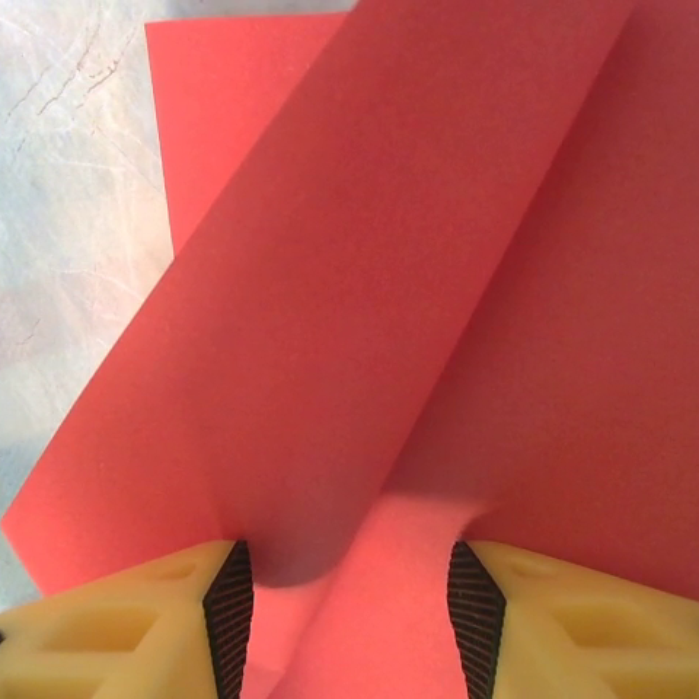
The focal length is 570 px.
> fingertips to the red sheet located at x=605, y=423 under 8 cm?
yes
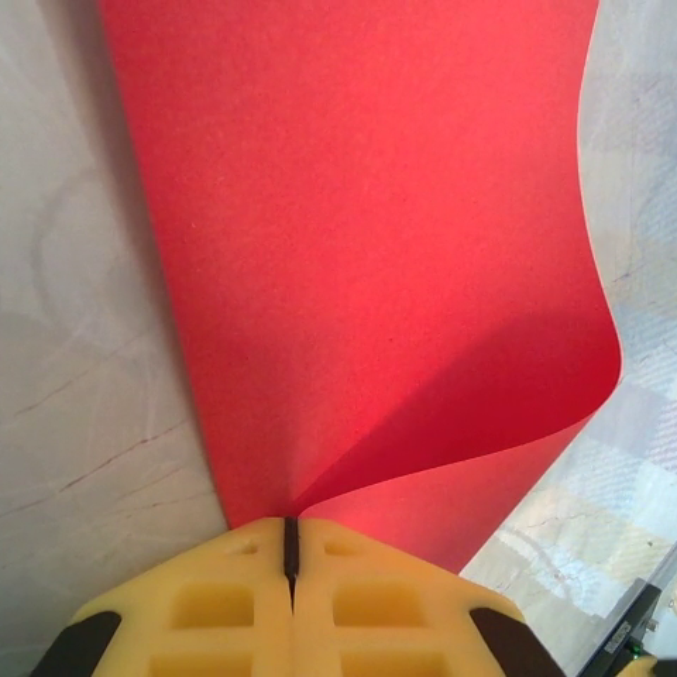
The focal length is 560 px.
> fingertips to the red sheet located at x=360, y=162 under 4 cm?
no
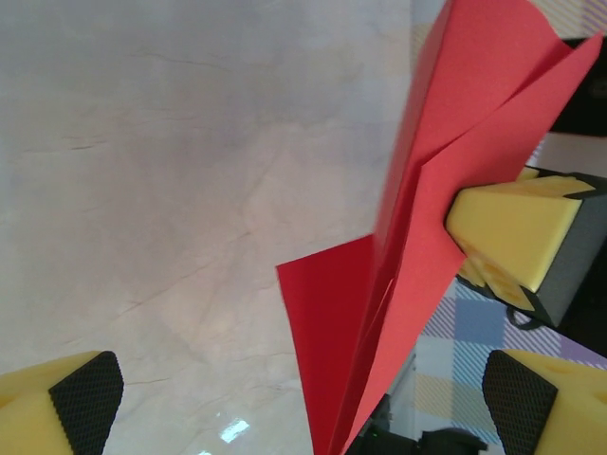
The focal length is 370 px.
> fingertips to the red paper located at x=496, y=78 under 5 cm?
no
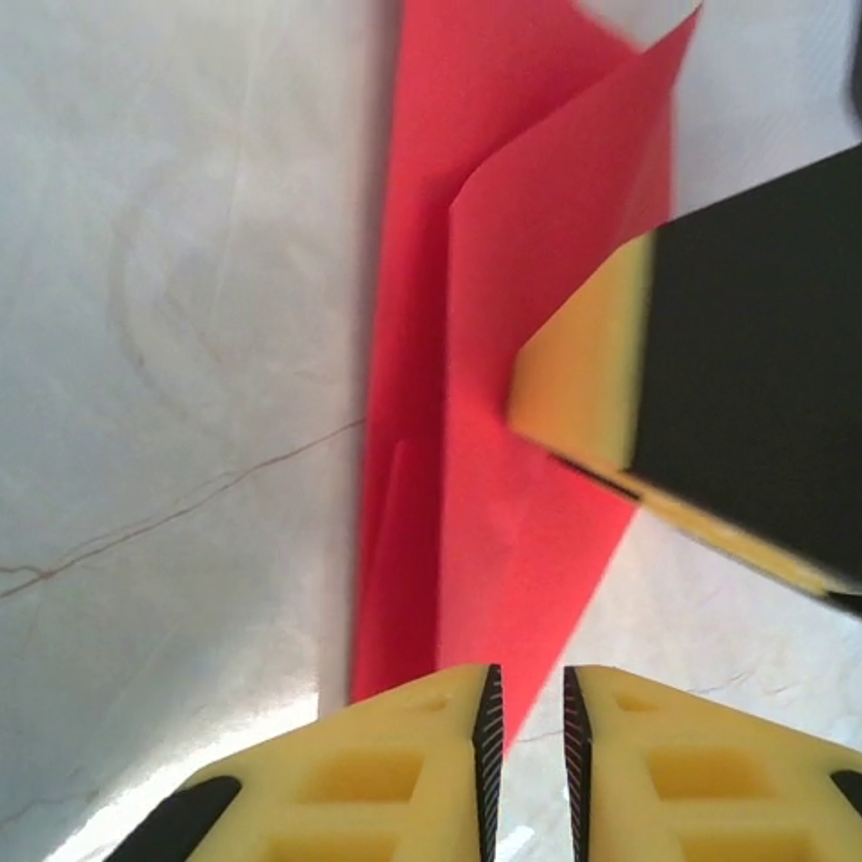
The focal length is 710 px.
> fingertips to the red paper sheet located at x=530, y=144 under 4 cm?
no
